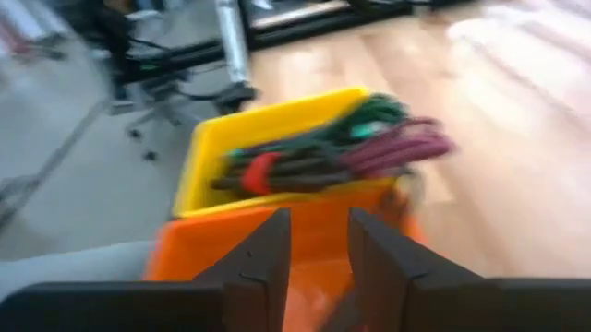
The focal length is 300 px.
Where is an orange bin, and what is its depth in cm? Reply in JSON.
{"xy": [199, 238], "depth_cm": 19.8}
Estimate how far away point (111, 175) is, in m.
1.891
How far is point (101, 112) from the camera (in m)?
2.621
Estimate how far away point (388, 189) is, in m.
0.167
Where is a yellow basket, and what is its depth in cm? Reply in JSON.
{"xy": [249, 128], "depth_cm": 27.3}
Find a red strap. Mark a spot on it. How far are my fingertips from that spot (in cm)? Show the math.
Where the fingertips would meet: at (321, 218), depth ~ 10.9 cm
Red strap: at (255, 178), depth ~ 19.2 cm
Ahead = object depth - fingertip depth = 19.2 - 10.9 = 8.3 cm
Right of the fingertips ~ -3.5 cm
Down from the fingertips ~ -1.2 cm
Total distance = sqrt(ahead**2 + right**2 + down**2) = sqrt(8.3**2 + (-3.5)**2 + (-1.2)**2) = 9.1 cm
